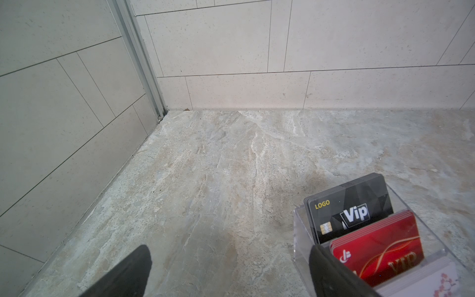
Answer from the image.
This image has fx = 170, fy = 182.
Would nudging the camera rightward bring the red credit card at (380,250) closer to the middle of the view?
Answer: Yes
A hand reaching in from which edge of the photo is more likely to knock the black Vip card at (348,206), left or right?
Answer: Right
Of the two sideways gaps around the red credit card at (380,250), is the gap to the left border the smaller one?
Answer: No
